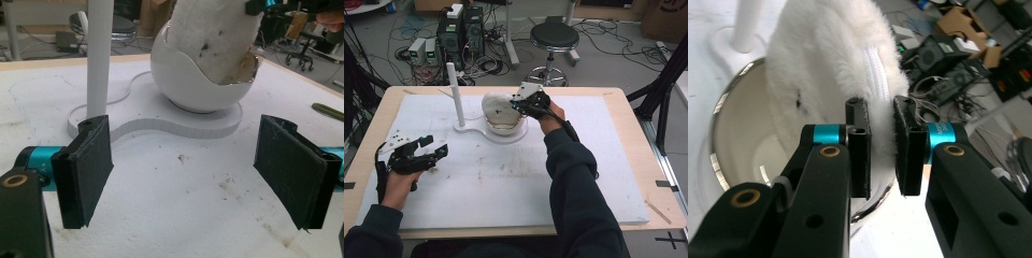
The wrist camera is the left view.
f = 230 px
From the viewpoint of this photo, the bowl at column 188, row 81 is 25.9 centimeters away.
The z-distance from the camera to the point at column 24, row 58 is 171.7 centimeters.
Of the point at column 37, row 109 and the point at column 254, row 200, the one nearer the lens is the point at column 254, row 200.
